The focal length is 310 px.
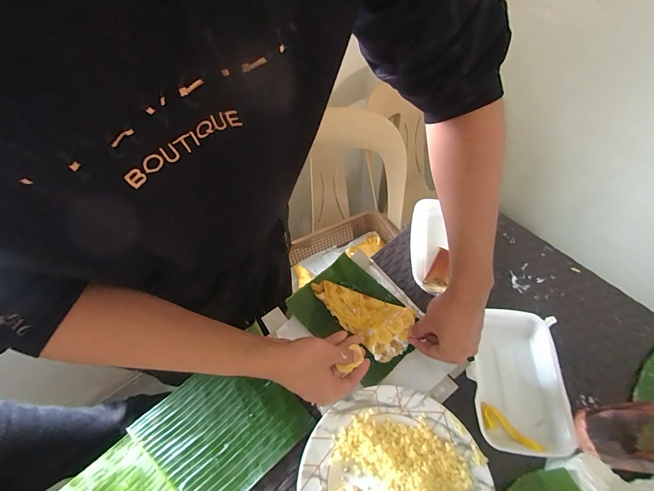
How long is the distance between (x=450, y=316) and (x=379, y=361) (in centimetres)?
13.8

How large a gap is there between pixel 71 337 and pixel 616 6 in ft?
3.21

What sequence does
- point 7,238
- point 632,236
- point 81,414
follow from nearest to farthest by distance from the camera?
point 7,238
point 81,414
point 632,236

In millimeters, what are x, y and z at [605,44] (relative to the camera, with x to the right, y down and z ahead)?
(557, -401, 628)

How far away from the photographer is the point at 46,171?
0.28 meters

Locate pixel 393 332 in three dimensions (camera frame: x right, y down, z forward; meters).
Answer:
(0.096, 0.126, 0.454)

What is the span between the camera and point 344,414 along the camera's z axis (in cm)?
41.1

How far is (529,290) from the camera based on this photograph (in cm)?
50.5

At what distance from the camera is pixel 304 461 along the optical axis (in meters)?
0.39

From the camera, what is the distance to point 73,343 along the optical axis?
259 millimetres

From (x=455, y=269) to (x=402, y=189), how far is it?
1.601ft

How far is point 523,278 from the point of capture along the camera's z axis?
51.4 centimetres

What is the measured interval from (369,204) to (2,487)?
3.735 ft

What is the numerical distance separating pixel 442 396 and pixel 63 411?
665 mm

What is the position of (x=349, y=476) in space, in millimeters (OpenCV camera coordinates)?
(27, 282, 384)

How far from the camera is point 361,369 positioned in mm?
399

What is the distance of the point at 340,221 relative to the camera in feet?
3.15

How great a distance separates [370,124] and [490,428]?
0.63m

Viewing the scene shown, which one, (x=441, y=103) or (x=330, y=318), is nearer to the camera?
(x=441, y=103)

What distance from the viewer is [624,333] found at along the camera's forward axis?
0.46 m

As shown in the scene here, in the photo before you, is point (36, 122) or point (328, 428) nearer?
point (36, 122)

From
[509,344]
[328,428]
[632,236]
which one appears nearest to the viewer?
[328,428]

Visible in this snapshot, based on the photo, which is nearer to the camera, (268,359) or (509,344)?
(268,359)
